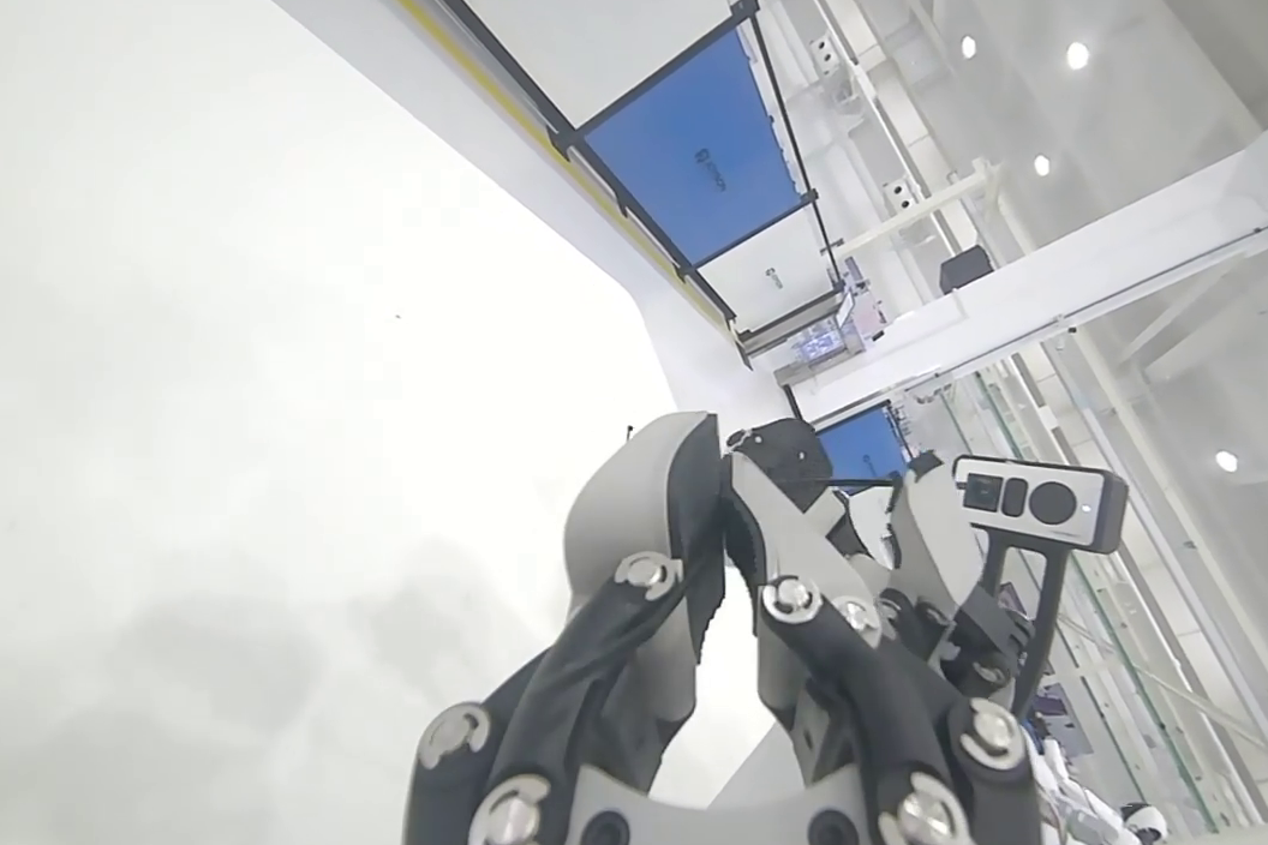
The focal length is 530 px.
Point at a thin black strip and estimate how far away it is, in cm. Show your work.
Position in the image: (742, 11)
Opposite edges: (584, 135), (756, 0)
Size in pixels = √((756 − 584)² + (135 − 0)²) = 219 px
Real size ≈ 70.2 cm
Distance from the camera = focal length × real size ÷ size in pixels = 530 × 70.2 ÷ 219 = 169.9 cm
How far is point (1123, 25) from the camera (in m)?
3.214
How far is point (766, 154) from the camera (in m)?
2.198
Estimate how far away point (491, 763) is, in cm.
7.0
